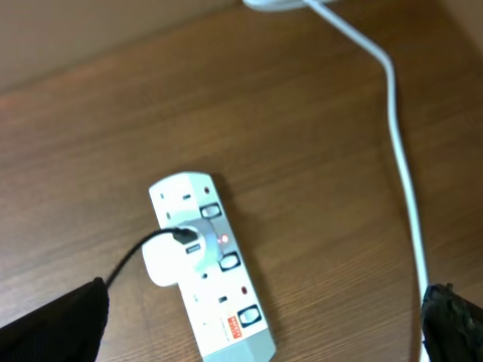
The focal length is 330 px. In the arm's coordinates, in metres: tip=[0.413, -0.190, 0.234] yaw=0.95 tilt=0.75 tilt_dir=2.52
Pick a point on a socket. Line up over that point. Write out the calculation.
Socket: at (210, 272)
Spot straight below the gripper: (265, 290)
Gap right in the image ≈ -0.052 m
Gap up in the image ≈ 0.018 m
Image right, in the arm's axes = (cos(yaw), sin(yaw)) = (cos(0.95), sin(0.95)) = (0.582, 0.813)
Image up, in the arm's axes = (-sin(yaw), cos(yaw)) = (-0.813, 0.582)
Move = gap right × image right + gap up × image up = -0.052 × (0.582, 0.813) + 0.018 × (-0.813, 0.582) = (-0.045, -0.032) m
New position = tip + move = (0.413, -0.190) + (-0.045, -0.032) = (0.368, -0.222) m
Distance to move = √((-0.045)² + (-0.032)²) = 0.055 m
Lined up to begin with (within 0.02 m)? 0.055 ≥ 0.02, so no
